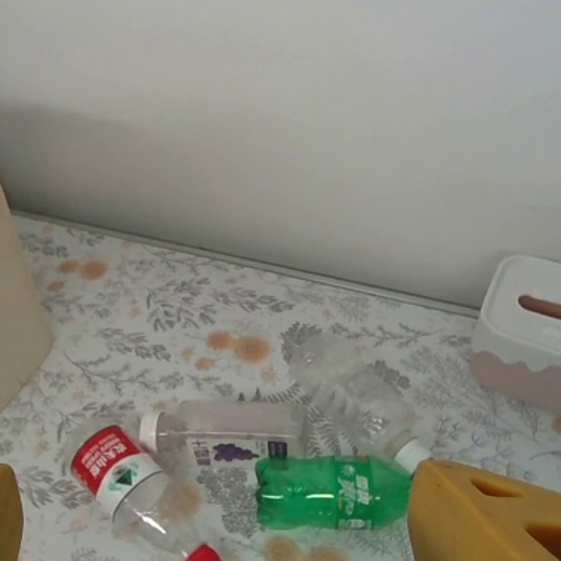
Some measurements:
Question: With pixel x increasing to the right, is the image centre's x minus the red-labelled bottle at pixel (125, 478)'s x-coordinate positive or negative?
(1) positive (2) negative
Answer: (1) positive

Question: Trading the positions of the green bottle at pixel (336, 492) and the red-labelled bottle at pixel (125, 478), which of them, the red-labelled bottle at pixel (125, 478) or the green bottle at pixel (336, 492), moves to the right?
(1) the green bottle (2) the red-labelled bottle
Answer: (2) the red-labelled bottle

